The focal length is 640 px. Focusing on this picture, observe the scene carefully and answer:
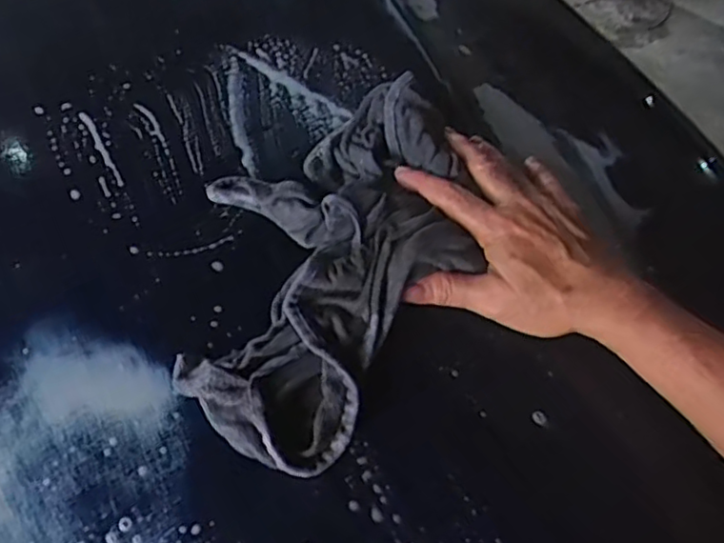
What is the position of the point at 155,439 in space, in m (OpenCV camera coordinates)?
(-0.118, 0.097, 0.369)

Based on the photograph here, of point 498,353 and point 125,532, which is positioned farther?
point 498,353

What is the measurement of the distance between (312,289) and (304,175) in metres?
0.118

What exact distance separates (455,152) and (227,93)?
20.4 cm

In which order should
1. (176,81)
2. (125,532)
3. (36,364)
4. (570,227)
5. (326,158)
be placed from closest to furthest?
1. (125,532)
2. (36,364)
3. (570,227)
4. (326,158)
5. (176,81)

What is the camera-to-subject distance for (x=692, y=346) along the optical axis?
36.9cm

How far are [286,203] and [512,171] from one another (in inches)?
6.91

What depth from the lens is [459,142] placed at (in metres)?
0.491

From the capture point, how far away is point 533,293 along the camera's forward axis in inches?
16.07

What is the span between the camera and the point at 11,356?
0.394 meters

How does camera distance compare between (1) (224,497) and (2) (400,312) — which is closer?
(1) (224,497)

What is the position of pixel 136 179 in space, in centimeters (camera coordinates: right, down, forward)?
(-16.8, -6.9, 48.0)

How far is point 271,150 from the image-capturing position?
0.507 metres

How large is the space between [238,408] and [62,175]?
240mm

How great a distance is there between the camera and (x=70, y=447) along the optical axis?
36.4cm

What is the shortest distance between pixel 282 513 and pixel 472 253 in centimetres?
20.4

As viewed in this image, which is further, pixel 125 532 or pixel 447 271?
pixel 447 271

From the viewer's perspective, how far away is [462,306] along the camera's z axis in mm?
425

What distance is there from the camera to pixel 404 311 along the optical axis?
0.420m

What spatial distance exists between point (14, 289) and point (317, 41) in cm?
34.5

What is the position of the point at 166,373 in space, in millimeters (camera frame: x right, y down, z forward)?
(-119, 62, 390)

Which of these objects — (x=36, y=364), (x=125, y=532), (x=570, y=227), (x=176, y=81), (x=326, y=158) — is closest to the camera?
(x=125, y=532)

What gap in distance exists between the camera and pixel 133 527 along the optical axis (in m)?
0.343
